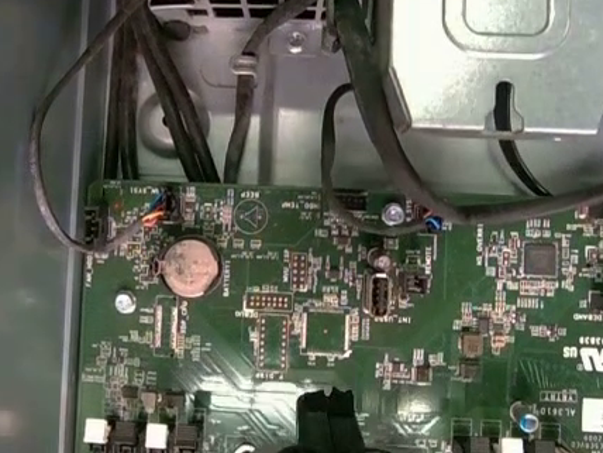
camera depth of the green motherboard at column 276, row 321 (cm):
20.1
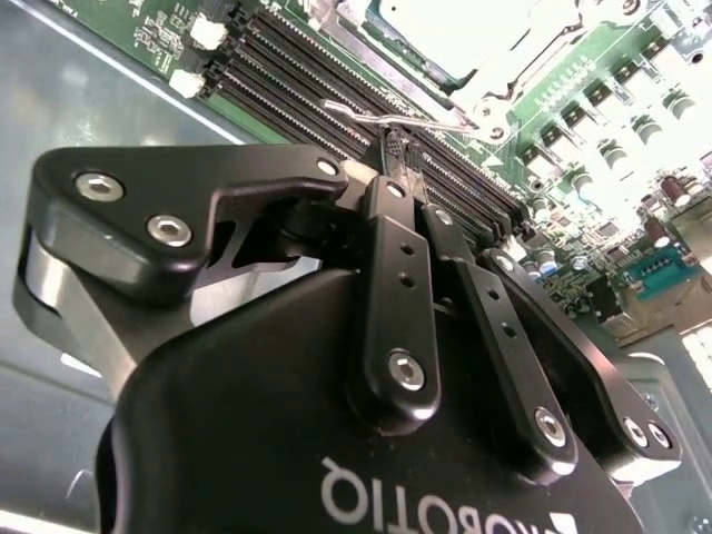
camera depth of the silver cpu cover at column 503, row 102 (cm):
16.0
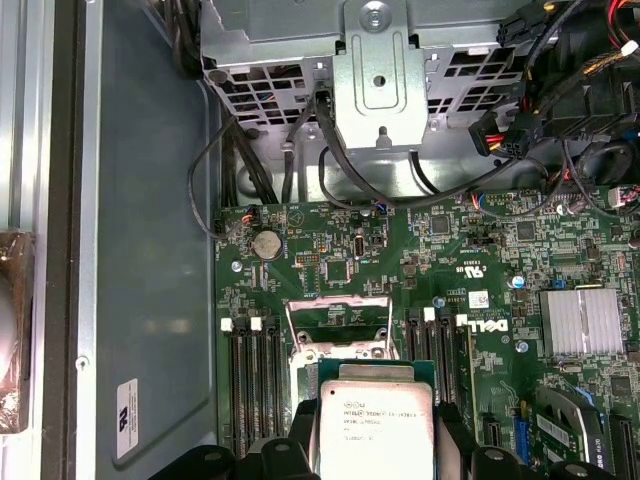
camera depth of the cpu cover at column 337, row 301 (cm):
27.7
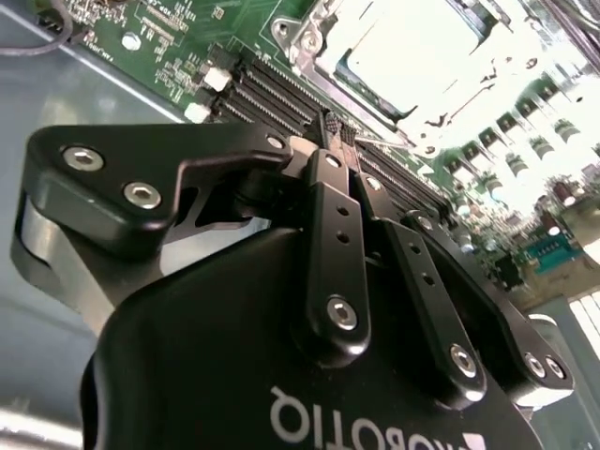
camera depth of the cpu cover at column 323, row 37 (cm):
15.5
